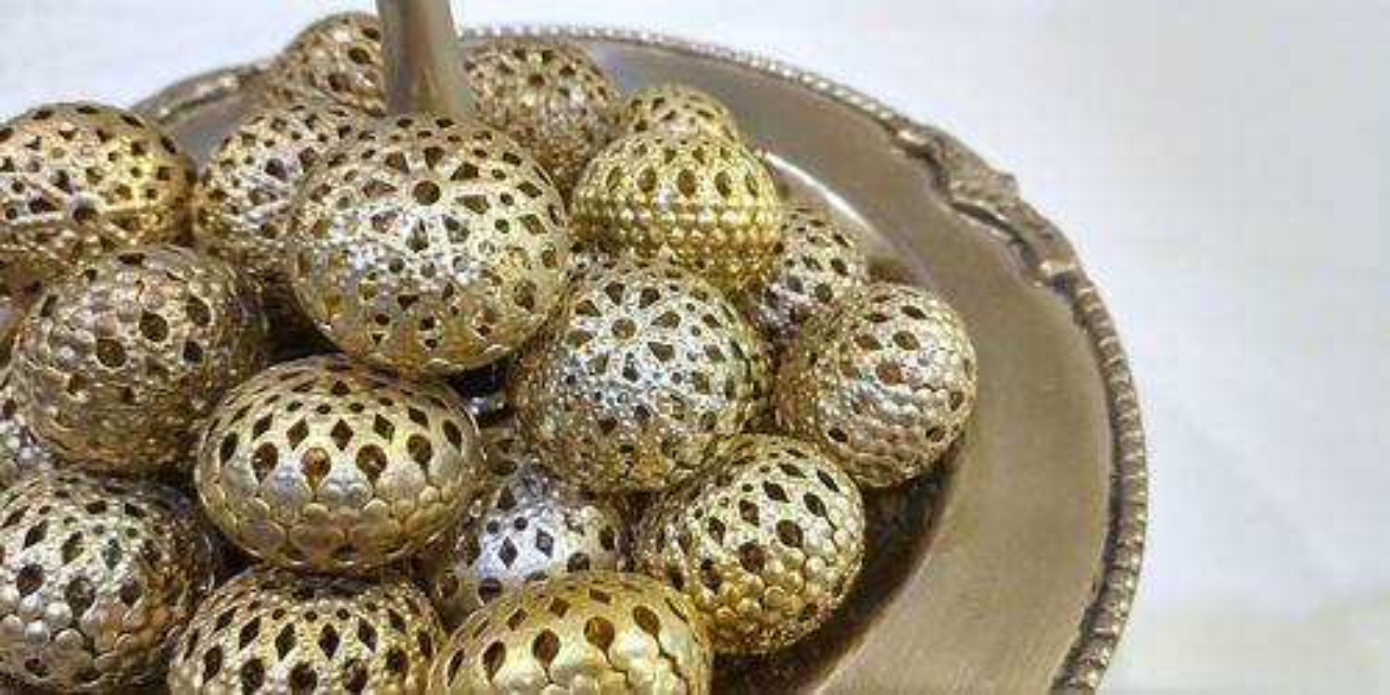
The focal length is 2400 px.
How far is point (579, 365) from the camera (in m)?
0.379
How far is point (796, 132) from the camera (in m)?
0.508
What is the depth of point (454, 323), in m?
0.363
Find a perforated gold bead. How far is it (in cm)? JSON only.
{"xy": [879, 382], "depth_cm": 40.2}
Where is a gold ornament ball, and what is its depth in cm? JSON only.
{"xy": [337, 465], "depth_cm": 35.6}
